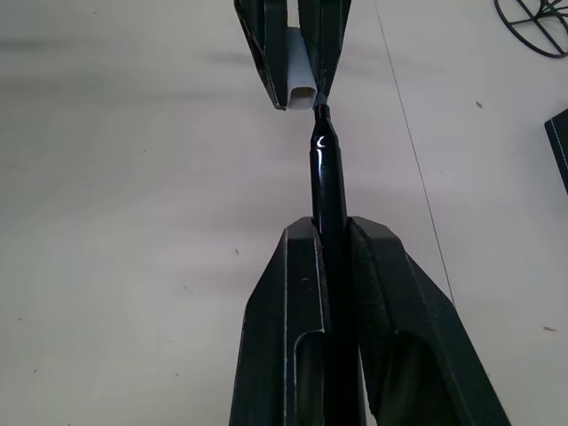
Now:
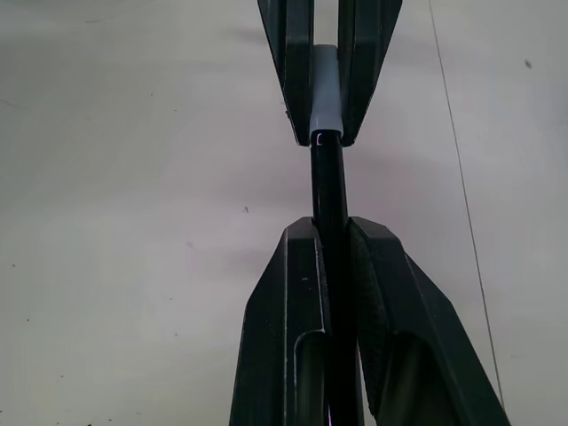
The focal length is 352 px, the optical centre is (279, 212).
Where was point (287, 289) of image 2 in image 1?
on the gripper
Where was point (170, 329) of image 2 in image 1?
[175, 367]
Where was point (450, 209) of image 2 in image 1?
[423, 234]
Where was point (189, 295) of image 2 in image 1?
[190, 332]
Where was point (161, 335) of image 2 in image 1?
[167, 373]
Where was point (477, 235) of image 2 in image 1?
[449, 257]
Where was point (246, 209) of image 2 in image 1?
[236, 252]
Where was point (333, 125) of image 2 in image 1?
moved
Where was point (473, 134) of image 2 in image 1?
[438, 164]
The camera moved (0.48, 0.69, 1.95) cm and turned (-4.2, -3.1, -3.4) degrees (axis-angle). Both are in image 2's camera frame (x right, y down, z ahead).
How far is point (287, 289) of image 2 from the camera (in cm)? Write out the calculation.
Match in image 1: it moves with the camera, so can't triangulate
Depth: about 6.5 cm
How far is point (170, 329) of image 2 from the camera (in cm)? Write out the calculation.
Match in image 1: (175, 367)
Lens distortion: small
Corrected for the turn = (175, 367) rotated by (4.2, 3.1, 3.4) degrees = (190, 330)
Shift in x = 190 - 170 = 20 px
Pixels from centre = 190 - 279 = -89 px
Depth = (focal length * move right - pixels from centre * move ahead) / shift = (352 * 0.48 - (-89) * 1.95) / 20 = (168.96 - (-173.55)) / 20 = 342.51 / 20 = 17.1 cm
